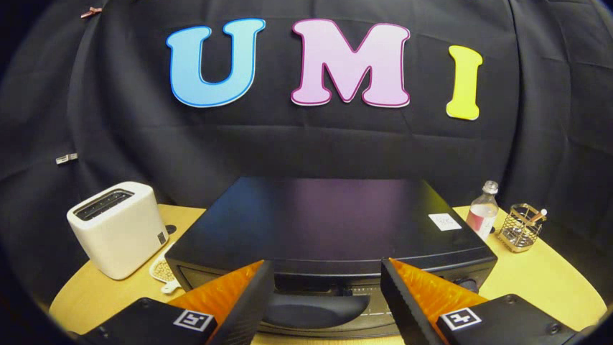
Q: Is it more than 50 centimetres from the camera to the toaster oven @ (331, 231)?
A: No.
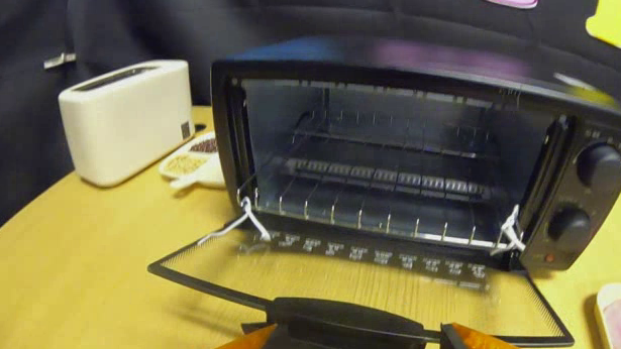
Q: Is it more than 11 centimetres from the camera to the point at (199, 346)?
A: Yes.
